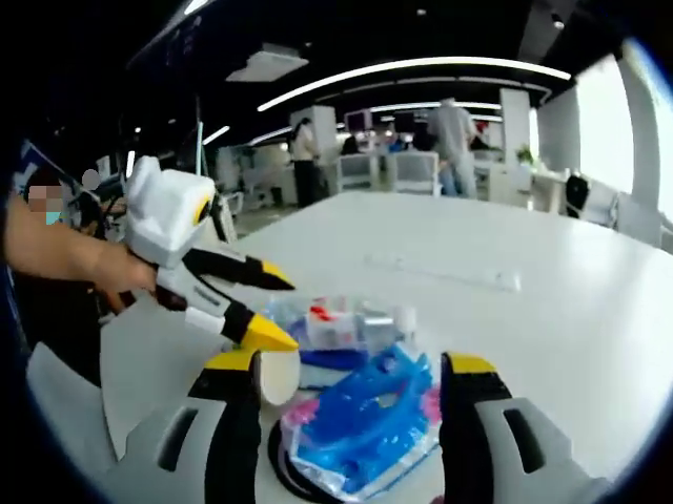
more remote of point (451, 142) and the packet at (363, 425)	Point (451, 142).
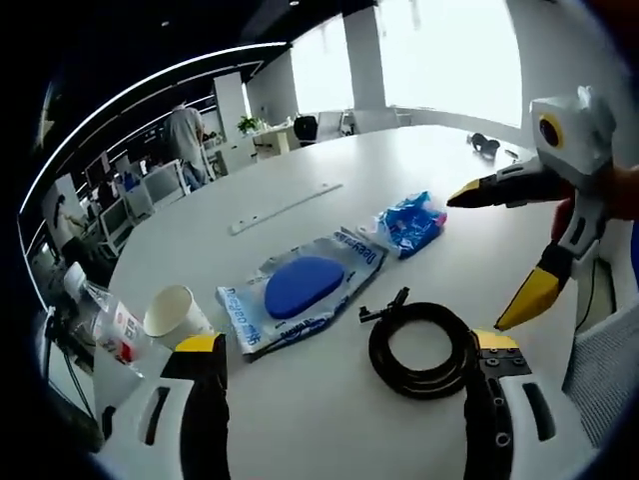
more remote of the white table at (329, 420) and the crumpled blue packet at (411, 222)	The crumpled blue packet.
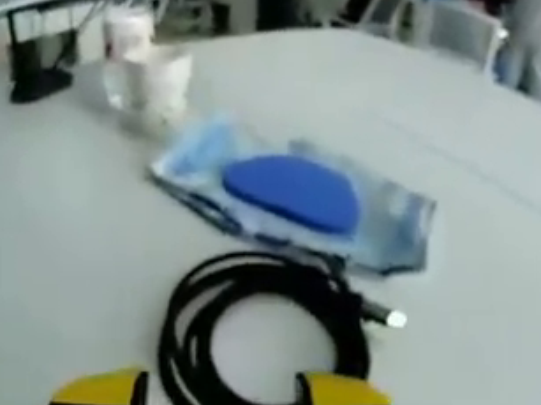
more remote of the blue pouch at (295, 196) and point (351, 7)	Point (351, 7).
